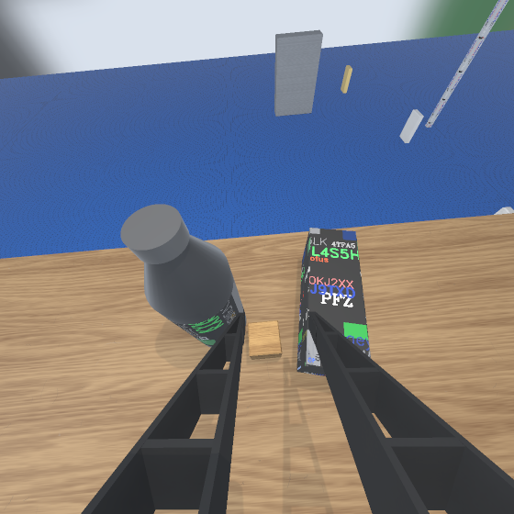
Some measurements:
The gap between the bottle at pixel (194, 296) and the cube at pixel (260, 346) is 6 millimetres.
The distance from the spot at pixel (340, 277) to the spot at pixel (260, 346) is 103 millimetres.
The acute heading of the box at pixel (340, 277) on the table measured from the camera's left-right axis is 81 degrees.
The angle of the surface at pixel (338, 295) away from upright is 90 degrees.
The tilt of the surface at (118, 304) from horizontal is 0 degrees.
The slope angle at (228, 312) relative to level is 90 degrees.
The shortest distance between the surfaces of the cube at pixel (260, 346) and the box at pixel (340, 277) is 18 millimetres.
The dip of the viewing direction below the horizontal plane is 58 degrees.
